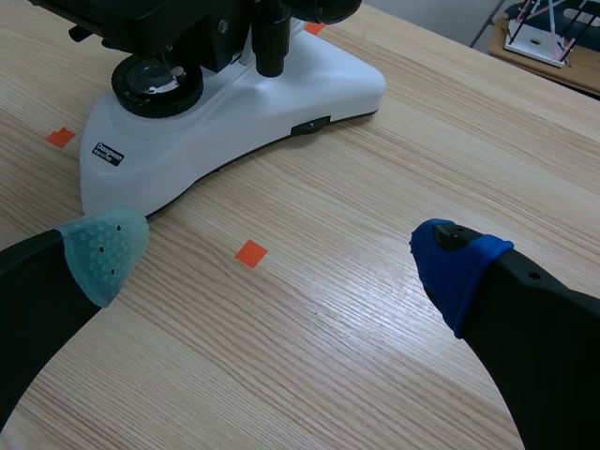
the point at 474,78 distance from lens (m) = 0.44
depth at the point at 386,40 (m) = 0.46
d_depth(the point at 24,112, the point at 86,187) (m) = 0.08
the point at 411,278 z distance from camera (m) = 0.30
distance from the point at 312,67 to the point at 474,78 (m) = 0.23
